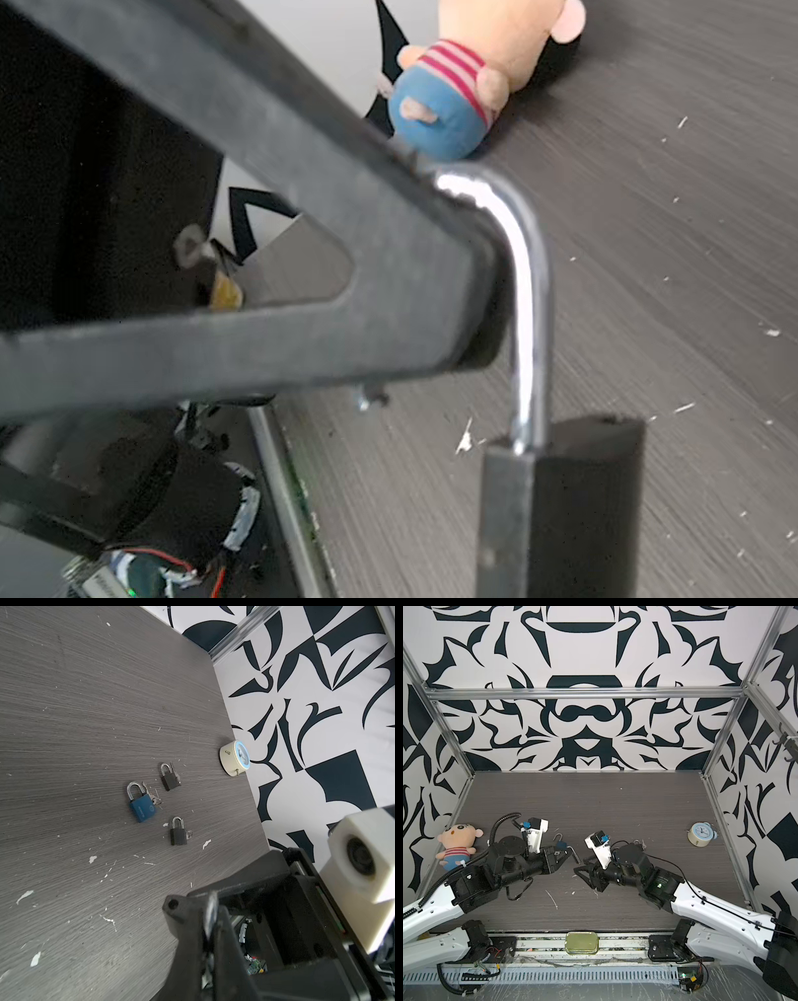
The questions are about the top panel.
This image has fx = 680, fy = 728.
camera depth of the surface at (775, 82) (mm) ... 403
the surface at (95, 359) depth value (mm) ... 90
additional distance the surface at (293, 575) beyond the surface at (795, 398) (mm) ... 124
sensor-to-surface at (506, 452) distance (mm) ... 77
